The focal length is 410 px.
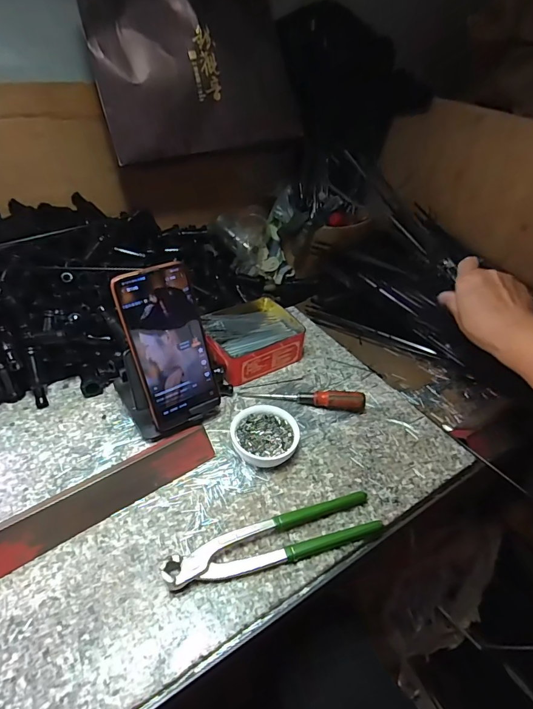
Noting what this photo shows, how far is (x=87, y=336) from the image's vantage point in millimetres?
492

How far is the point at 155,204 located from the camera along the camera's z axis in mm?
1053

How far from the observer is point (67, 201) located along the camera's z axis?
2.030 ft

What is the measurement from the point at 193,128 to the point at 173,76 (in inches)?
2.44

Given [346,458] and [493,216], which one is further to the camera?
[493,216]

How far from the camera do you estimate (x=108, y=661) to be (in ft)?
0.96

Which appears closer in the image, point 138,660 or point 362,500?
point 138,660

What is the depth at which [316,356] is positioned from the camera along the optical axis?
22.92 inches

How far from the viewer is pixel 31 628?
30.4 cm

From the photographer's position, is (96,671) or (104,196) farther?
(104,196)

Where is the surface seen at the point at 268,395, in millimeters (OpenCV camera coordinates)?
(3, 52, 510)

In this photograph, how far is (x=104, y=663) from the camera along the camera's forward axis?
291 mm

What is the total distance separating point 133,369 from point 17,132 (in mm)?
395

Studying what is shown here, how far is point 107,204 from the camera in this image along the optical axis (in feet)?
2.15

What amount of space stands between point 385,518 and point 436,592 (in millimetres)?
536

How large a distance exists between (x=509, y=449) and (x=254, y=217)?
3.031ft

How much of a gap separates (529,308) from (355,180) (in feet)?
1.72

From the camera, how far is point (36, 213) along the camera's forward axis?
0.59 metres

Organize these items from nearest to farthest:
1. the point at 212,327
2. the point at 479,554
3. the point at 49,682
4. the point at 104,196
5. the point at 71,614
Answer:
the point at 49,682 → the point at 71,614 → the point at 212,327 → the point at 104,196 → the point at 479,554

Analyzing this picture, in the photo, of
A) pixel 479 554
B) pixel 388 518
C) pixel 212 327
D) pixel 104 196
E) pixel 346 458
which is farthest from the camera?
pixel 479 554

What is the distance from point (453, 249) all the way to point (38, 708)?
80.0cm

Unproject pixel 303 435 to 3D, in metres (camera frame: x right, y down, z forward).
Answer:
(0.043, 0.094, 0.468)

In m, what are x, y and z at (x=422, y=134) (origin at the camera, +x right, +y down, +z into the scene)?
(0.282, -0.396, 0.742)
